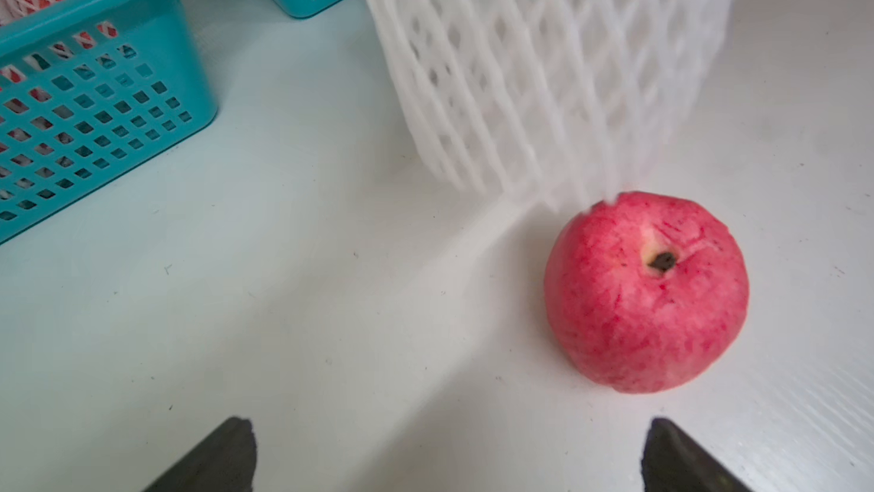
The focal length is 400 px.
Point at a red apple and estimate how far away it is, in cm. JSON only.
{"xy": [645, 270], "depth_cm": 14.2}
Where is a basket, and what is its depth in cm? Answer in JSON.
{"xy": [42, 107], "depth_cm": 19.5}
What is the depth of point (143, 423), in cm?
18.5
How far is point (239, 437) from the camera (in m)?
0.09
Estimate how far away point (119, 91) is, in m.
0.21
